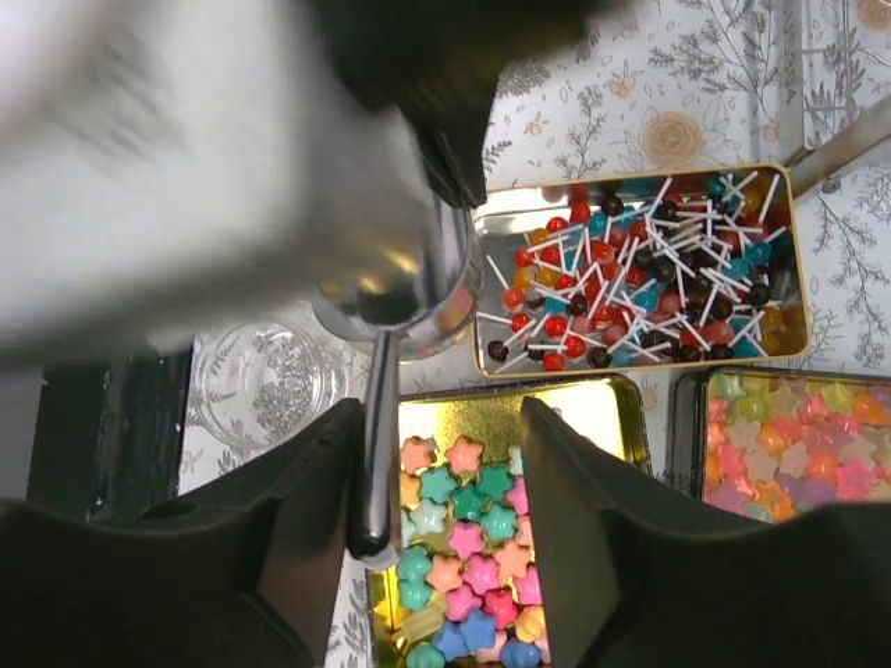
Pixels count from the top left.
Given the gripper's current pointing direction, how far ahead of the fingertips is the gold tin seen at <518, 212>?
Still 22.4 centimeters.
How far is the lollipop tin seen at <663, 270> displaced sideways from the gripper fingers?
Should be 13.4 centimeters right.
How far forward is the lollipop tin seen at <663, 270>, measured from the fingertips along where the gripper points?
That'd be 16.8 centimeters.
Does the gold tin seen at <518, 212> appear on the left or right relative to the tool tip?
It's right for the gold tin seen at <518, 212>.
